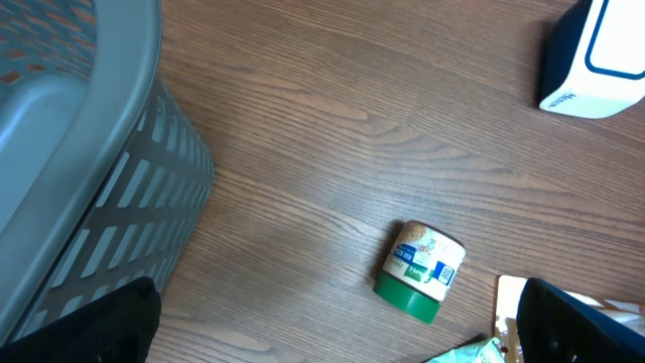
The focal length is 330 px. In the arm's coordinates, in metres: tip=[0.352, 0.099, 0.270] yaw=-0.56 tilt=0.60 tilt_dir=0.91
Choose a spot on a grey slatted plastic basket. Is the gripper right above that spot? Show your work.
Grey slatted plastic basket: pixel (106, 162)
Going straight down, the gripper lands at: (306, 245)
Error right in the image: about -0.066 m
Error up in the image: about 0.039 m
Image right, in the arm's axes = (cos(yaw), sin(yaw)) = (cos(-0.56), sin(-0.56)) = (0.847, -0.531)
Image up, in the arm's axes = (-sin(yaw), cos(yaw)) = (0.531, 0.847)
Move = error right * image right + error up * image up = -0.066 * (0.847, -0.531) + 0.039 * (0.531, 0.847) = (-0.035, 0.068) m
New position = tip + move = (0.352, 0.099) + (-0.035, 0.068) = (0.317, 0.167) m
Distance to move = sqrt((-0.035)^2 + 0.068^2) = 0.076 m
Lined up (within 0.02 m)? 0.076 >= 0.02, so no
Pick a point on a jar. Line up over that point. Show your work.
Jar: pixel (415, 278)
Going straight down, the gripper lands at: (306, 245)
Error right in the image: about 0.101 m
Error up in the image: about -0.027 m
Image right, in the arm's axes = (cos(yaw), sin(yaw)) = (cos(-0.56), sin(-0.56)) = (0.847, -0.531)
Image up, in the arm's axes = (-sin(yaw), cos(yaw)) = (0.531, 0.847)
Move = error right * image right + error up * image up = 0.101 * (0.847, -0.531) + (-0.027) * (0.531, 0.847) = (0.071, -0.077) m
New position = tip + move = (0.352, 0.099) + (0.071, -0.077) = (0.423, 0.022) m
Distance to move = sqrt(0.071^2 + (-0.077)^2) = 0.105 m
Already lined up (within 0.02 m)? 0.105 >= 0.02, so no
